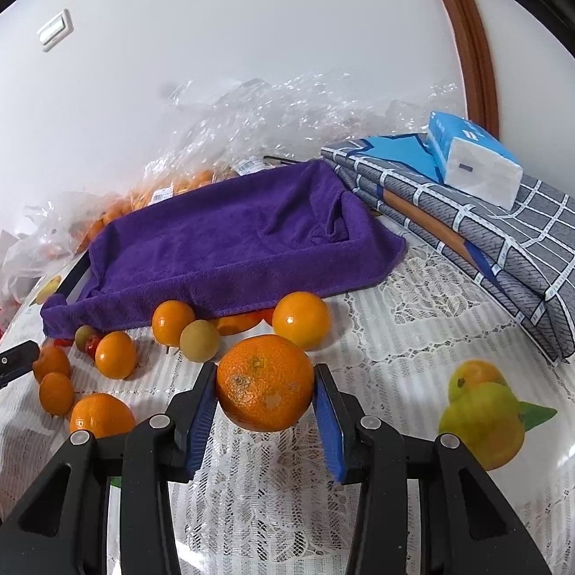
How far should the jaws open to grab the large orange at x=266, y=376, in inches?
Roughly 1.5 in.
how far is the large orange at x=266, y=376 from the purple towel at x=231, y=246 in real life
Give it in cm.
Roughly 18.4 cm.
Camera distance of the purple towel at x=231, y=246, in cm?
Roughly 25.9 cm.
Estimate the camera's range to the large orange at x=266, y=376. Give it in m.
Roughly 0.096 m.
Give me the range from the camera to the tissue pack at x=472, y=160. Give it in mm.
Roughly 176 mm.
